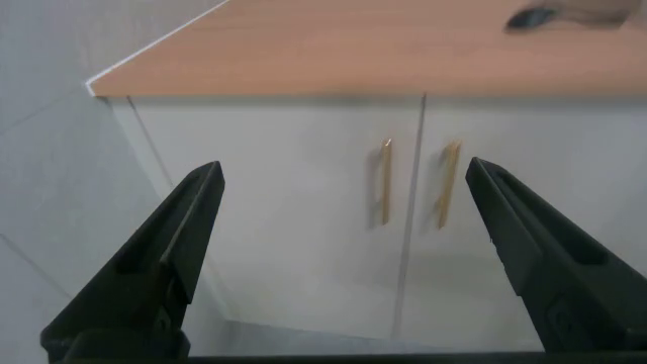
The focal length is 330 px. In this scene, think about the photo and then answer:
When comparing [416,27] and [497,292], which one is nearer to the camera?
[416,27]

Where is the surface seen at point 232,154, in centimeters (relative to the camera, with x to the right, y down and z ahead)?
(-12.7, -4.6, 47.2)

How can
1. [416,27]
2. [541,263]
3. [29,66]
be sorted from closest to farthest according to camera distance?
[541,263], [29,66], [416,27]

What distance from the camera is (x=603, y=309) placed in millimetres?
69

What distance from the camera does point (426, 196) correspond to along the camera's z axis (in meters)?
0.481

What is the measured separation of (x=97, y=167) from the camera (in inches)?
18.06

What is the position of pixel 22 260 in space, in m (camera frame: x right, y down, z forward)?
(-0.342, 0.085, 0.378)

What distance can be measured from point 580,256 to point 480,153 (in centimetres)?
36.3

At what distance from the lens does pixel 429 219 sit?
51.4 centimetres

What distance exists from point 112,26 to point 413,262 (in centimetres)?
60.1

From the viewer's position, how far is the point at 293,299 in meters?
0.749

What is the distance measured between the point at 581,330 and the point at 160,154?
52.6cm

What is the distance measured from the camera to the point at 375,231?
55.0 centimetres

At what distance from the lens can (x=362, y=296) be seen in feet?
2.301

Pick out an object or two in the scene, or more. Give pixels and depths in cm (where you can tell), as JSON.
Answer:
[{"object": "black spoon", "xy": [566, 15]}, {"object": "cabinet doors", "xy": [405, 192], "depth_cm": 48.2}]

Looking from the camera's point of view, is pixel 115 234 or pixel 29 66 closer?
pixel 29 66

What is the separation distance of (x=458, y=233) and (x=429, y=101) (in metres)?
0.246

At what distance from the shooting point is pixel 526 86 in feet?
1.135
